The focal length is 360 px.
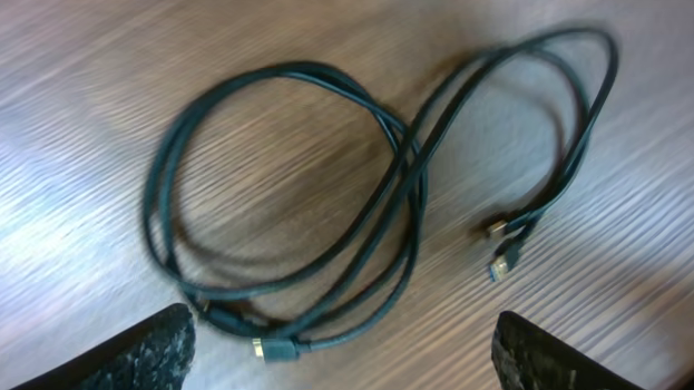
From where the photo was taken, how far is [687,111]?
278 millimetres

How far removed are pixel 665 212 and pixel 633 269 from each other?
5.3 centimetres

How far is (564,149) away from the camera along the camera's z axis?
9.99 inches

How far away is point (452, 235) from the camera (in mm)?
241

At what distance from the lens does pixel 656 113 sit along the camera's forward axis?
0.885 feet

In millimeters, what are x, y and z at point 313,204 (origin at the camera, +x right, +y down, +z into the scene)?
(-20, 6, 214)

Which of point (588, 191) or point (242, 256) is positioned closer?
point (242, 256)

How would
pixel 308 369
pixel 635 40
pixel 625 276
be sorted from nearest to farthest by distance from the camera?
pixel 308 369 < pixel 635 40 < pixel 625 276

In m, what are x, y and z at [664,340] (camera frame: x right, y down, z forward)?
(0.278, 0.127, 0.310)

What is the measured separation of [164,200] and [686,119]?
1.240ft

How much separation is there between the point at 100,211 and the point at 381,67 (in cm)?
17.2

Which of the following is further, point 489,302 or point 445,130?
point 489,302

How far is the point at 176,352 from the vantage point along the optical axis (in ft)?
0.281

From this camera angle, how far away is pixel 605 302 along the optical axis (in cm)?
28.5

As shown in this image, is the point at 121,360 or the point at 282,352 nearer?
the point at 121,360

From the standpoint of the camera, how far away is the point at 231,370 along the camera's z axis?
0.711 feet

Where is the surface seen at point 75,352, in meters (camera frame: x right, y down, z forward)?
(-0.147, 0.085, 0.193)

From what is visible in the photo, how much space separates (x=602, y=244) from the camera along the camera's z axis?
10.83 inches

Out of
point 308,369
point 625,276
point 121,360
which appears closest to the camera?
point 121,360

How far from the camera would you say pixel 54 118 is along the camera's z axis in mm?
175

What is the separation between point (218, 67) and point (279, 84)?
0.105 feet

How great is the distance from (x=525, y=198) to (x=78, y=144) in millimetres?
270

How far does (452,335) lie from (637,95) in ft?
0.731
